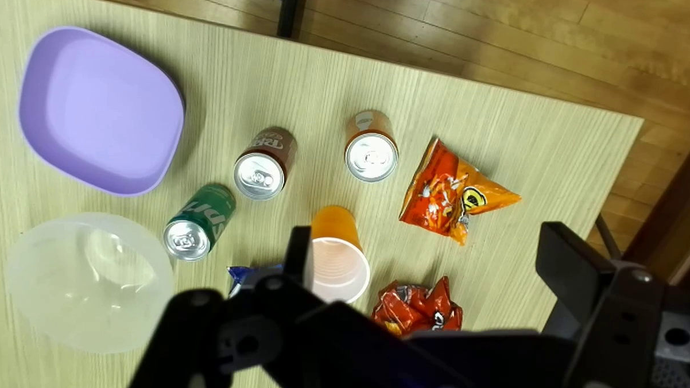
Checking the point at (490,183) against the point at (656,208), the farther from the camera turns out to be the point at (656,208).
In this image, the depth of the point at (599,189) is roughly 537 mm.
In this image, the depth of the point at (464,197) is roughly 488 mm.
The z-distance from the camera to the point at (411,239) is 582 mm.
The depth of the point at (683,33) is 1082 mm.
Taking depth into account, the point at (683,33) and the point at (599,189) are 868 mm apart.
Relative to the camera, the point at (576,57) sits at a depth of 1116 mm.
